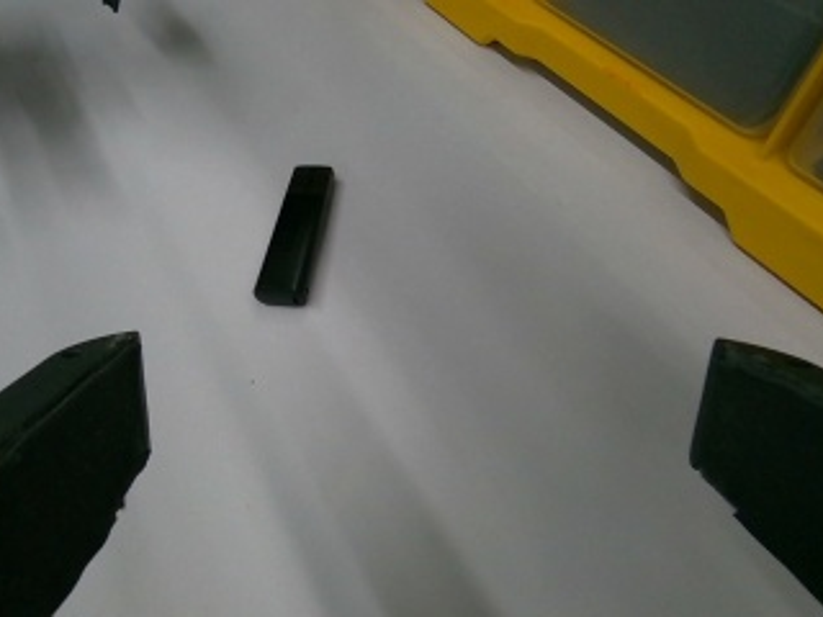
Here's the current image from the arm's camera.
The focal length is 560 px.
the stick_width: 18mm
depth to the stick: 202mm
